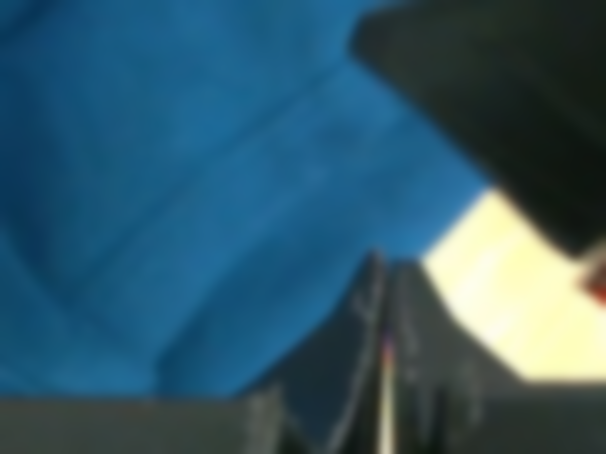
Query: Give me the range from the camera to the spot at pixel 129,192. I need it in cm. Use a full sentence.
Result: The camera depth at the spot at pixel 129,192 is 20.3 centimeters.
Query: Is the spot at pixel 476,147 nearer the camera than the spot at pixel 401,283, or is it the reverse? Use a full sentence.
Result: Between the spot at pixel 401,283 and the spot at pixel 476,147, the nearer to the camera turns out to be the spot at pixel 401,283.
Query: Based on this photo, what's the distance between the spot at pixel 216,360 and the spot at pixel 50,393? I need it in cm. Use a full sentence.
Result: Taking depth into account, the spot at pixel 216,360 and the spot at pixel 50,393 are 4.3 centimeters apart.
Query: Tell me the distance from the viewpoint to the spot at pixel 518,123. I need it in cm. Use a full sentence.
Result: The camera depth at the spot at pixel 518,123 is 16.5 centimeters.
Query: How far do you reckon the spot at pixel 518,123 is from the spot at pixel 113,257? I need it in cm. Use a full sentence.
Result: Going straight from the spot at pixel 518,123 to the spot at pixel 113,257 covers 10.3 centimeters.
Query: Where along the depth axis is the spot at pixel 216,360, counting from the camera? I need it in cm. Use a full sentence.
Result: Relative to the camera, the spot at pixel 216,360 sits at a depth of 21.6 centimeters.
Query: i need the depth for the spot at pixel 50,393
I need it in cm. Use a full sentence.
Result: The spot at pixel 50,393 lies at roughly 19.2 centimeters from the camera.
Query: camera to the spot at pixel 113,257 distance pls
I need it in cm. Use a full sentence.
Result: The camera depth at the spot at pixel 113,257 is 19.9 centimeters.
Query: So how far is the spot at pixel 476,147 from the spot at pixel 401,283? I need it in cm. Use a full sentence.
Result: distance from the spot at pixel 476,147 to the spot at pixel 401,283 is roughly 5.8 centimeters
